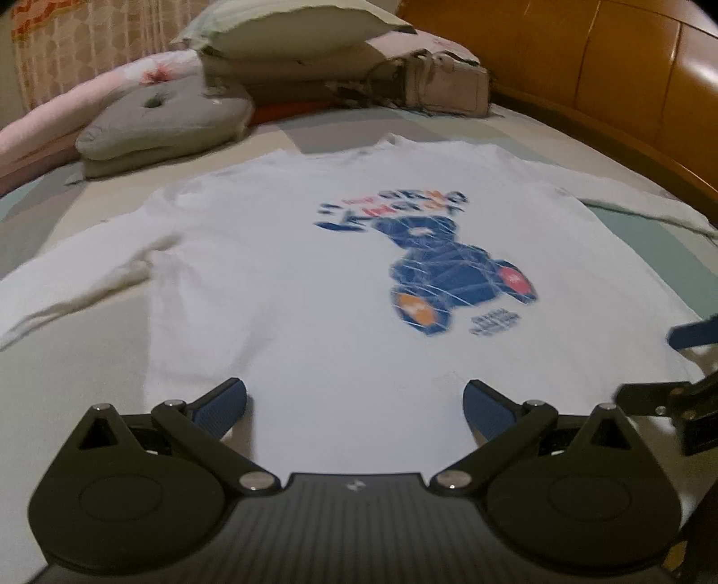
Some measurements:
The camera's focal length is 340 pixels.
What's the camera depth reading for the spot at (419, 276)? (in inches) Digits only. 8.5
Of the spot at (110, 108) and the spot at (442, 65), which has the smaller depth? spot at (110, 108)
Which is the closer of the two, the spot at (469, 253) or the spot at (158, 277)? spot at (158, 277)
is the spot at (416, 228) more distant from the lens than the spot at (419, 463) yes
Could you tell me how far apart the spot at (158, 277) and the spot at (442, 65) really are? (in inches) Digits only. 28.4
